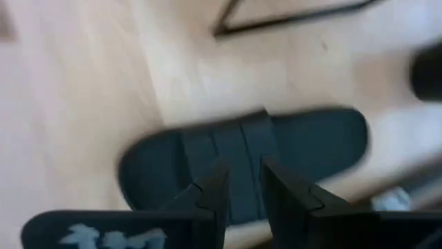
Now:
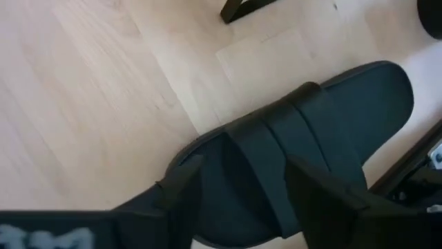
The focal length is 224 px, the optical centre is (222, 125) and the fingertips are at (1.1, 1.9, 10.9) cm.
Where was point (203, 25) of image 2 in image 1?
[194, 34]
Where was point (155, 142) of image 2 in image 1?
[126, 124]
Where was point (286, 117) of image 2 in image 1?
[230, 134]
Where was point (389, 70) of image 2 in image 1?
[353, 117]
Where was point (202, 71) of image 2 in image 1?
[182, 74]
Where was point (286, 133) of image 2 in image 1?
[224, 146]
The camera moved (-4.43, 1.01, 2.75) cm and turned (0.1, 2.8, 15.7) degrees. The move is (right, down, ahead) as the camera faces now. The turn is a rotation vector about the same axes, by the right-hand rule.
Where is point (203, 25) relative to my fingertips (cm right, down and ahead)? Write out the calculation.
Match in image 1: (194, 34)
Lens distortion: small
Without the rotation = (194, 34) rotated by (-0.1, -2.8, -15.7) degrees = (159, 46)
Parallax in x = 159 - 203 = -44 px
Pixels from centre = 159 - 222 = -63 px
Depth = (focal length × move right - pixels from centre × move ahead) / parallax = (224 × (-4.43) - (-63) × 2.75) / (-44) = (-992.32 - (-173.25)) / (-44) = -819.07 / (-44) = 18.6 cm
Right of the camera = (x - centre x) × depth / focal length = (203 - 222) × 18.6 / 224 = -1.6 cm
Down from the camera = (y - centre y) × depth / focal length = (25 - 125) × 18.6 / 224 = -8.3 cm
Offset = (right, down, depth) - fingertips = (-1.6, -8.3, 18.6) - (1.1, 1.9, 10.9) = (-2.7, -10.2, 7.7) cm
Between the fingers? no
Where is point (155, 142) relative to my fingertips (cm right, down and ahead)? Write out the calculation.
Match in image 1: (126, 124)
Lens distortion: small
Without the rotation = (126, 124) rotated by (-0.1, -2.8, -15.7) degrees = (116, 152)
Parallax in x = 116 - 155 = -39 px
Pixels from centre = 116 - 222 = -106 px
Depth = (focal length × move right - pixels from centre × move ahead) / parallax = (224 × (-4.43) - (-106) × 2.75) / (-39) = (-992.32 - (-291.5)) / (-39) = -700.82 / (-39) = 18.0 cm
Right of the camera = (x - centre x) × depth / focal length = (155 - 222) × 18.0 / 224 = -5.4 cm
Down from the camera = (y - centre y) × depth / focal length = (142 - 125) × 18.0 / 224 = 1.4 cm
Offset = (right, down, depth) - fingertips = (-5.4, 1.4, 18.0) - (1.1, 1.9, 10.9) = (-6.5, -0.5, 7.1) cm
Between the fingers? no
